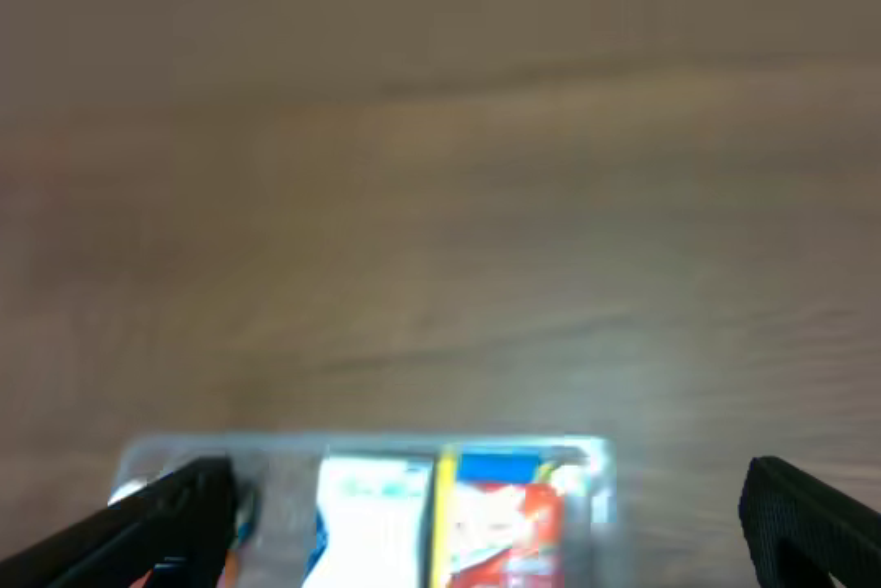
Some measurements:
- How far is it from the fingertips to the blurred container at pixel 599,474?
- approx. 32.2 centimeters
